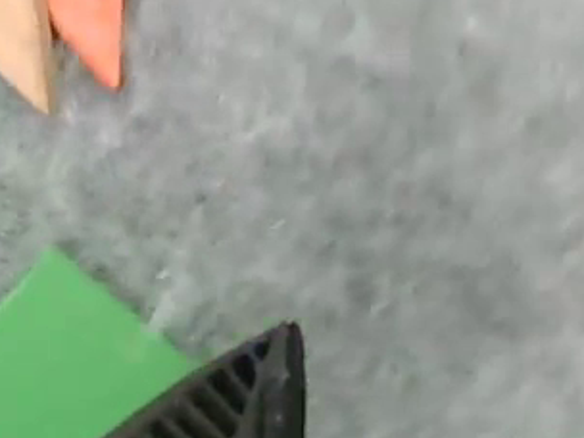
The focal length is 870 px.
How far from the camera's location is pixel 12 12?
171 millimetres

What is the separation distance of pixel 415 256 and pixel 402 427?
39mm

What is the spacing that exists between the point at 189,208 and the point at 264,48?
0.041 m

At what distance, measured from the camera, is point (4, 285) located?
0.172 metres

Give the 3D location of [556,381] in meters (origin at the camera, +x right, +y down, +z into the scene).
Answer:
(0.065, 0.040, 0.214)

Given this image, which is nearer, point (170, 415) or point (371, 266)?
point (170, 415)

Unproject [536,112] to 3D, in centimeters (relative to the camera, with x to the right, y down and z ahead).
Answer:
(6.3, -2.8, 22.2)

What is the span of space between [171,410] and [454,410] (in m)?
0.112

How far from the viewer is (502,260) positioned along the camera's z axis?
0.696 feet

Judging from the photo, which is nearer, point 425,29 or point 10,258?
point 10,258

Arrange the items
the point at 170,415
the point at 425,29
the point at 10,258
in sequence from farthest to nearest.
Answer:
the point at 425,29 > the point at 10,258 > the point at 170,415

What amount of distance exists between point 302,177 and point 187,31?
0.041m

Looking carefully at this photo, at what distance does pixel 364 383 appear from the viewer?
0.196 metres

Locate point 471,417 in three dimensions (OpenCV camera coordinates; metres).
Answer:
(0.042, 0.047, 0.205)

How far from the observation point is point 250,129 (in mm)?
194

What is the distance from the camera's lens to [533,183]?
218mm

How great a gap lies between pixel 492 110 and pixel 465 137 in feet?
0.037

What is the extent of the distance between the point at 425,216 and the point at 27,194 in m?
0.089

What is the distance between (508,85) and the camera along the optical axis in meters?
0.220

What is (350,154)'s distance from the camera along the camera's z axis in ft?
0.661

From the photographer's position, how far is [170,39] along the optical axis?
19.0 cm

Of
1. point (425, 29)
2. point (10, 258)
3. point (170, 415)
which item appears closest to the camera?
point (170, 415)
